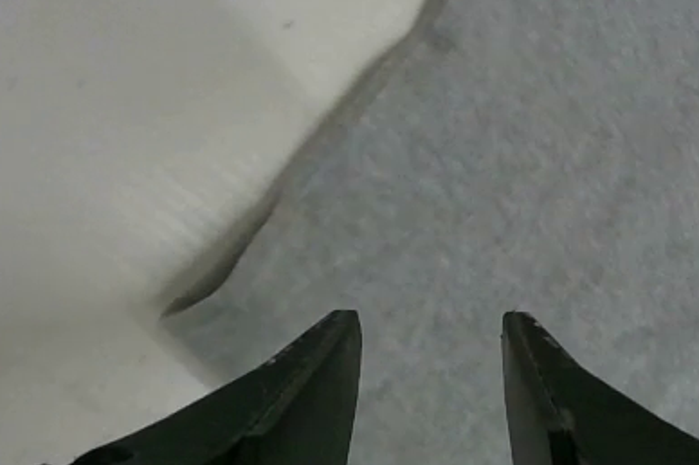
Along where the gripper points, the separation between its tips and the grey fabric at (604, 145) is 14.4cm.
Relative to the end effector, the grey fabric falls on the right.
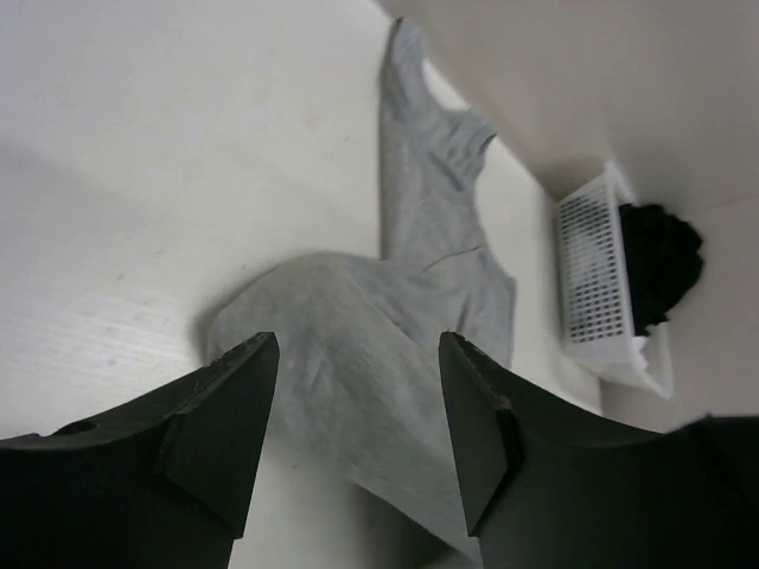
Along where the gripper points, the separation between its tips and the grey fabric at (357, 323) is 9.1cm.
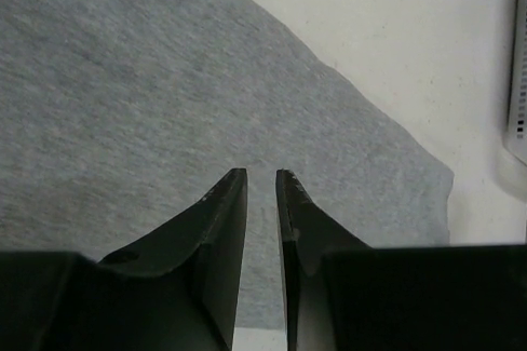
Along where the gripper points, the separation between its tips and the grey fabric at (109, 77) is 5.7cm.
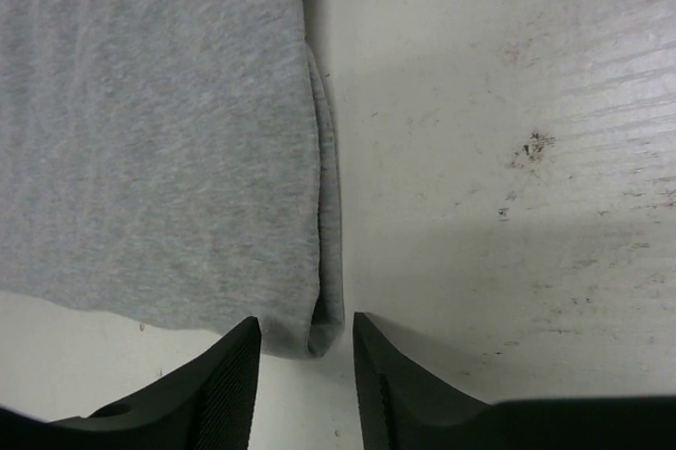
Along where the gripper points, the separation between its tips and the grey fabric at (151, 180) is 8.3cm.
